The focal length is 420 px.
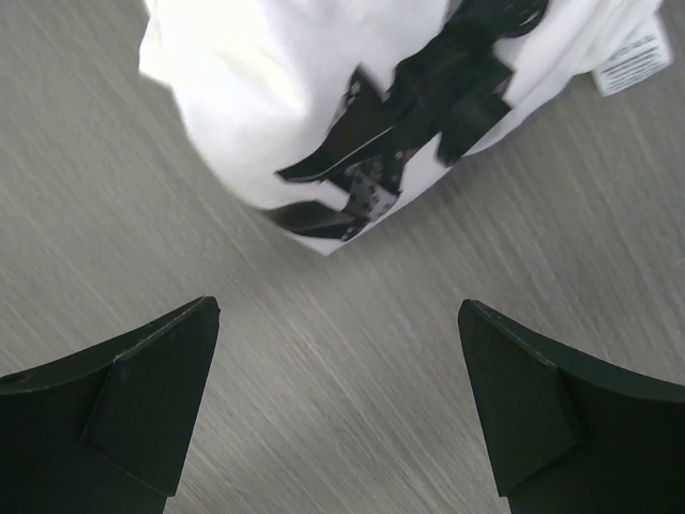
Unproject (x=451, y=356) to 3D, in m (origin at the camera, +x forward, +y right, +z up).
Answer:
(0.255, 0.065, -0.061)

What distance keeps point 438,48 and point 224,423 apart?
0.242 m

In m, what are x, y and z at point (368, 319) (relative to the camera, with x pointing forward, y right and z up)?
(0.248, 0.014, -0.037)

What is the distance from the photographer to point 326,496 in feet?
0.927

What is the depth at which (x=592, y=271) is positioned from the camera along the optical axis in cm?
24.2

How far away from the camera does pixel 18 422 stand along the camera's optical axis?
0.059 m

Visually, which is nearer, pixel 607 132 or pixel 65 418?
pixel 65 418

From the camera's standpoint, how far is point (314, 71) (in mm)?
126

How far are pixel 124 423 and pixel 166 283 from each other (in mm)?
164

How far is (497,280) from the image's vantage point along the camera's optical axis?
24.3 centimetres

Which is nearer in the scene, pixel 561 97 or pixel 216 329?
pixel 216 329

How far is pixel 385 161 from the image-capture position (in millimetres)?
170

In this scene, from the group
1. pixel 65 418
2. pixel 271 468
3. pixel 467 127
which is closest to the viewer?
pixel 65 418

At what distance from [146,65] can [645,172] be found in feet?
0.875

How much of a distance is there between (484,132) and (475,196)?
0.050m

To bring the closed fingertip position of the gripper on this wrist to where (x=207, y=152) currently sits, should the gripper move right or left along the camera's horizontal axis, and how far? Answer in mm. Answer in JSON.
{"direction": "left", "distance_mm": 42}

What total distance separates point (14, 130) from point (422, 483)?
0.320m

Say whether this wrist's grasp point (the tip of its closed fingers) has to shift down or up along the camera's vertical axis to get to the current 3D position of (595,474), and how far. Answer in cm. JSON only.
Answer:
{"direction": "down", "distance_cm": 1.9}

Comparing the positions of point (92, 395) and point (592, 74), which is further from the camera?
point (592, 74)

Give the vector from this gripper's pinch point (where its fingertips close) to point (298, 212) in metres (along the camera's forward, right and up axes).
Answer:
(0.013, -0.015, 0.035)

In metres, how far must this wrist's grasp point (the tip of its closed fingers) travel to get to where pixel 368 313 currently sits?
0.100

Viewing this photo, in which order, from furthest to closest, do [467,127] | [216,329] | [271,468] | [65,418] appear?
[271,468] > [467,127] > [216,329] > [65,418]

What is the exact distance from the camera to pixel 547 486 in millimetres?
86

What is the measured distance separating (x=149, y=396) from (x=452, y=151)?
5.97 inches

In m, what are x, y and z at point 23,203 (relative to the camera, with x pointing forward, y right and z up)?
(0.226, -0.175, 0.029)

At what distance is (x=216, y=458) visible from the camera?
273 mm

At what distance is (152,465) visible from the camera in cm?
10.0
